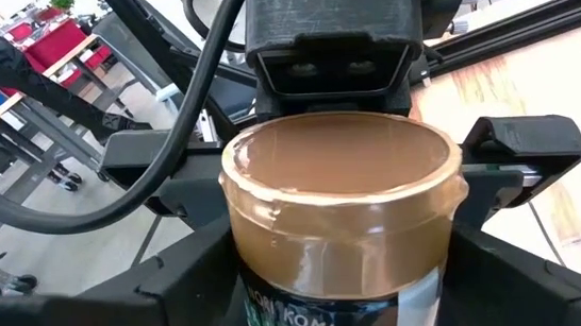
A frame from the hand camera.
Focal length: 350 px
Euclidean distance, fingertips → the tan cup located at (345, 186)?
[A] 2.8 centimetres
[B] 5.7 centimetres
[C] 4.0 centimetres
C
